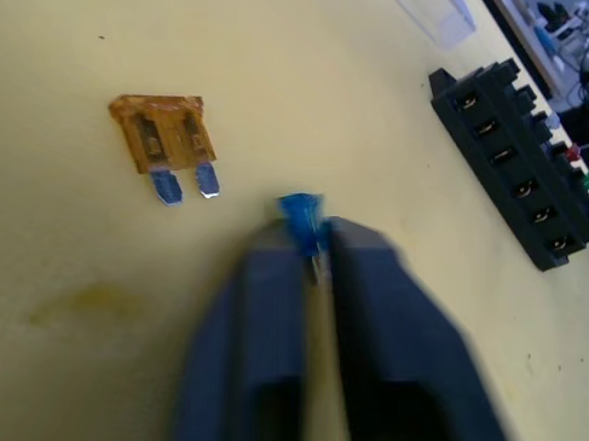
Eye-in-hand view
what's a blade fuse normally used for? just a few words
protecting a circuit from too much current

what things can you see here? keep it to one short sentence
there's an orange blade fuse, a small blue piece at the gripper tips, a black slotted block and part of a clear plastic item on a pale surface.

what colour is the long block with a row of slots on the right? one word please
black

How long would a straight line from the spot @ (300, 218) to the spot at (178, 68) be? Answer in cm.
The straight-line distance between the spot @ (300, 218) and the spot at (178, 68) is 4.4 cm.

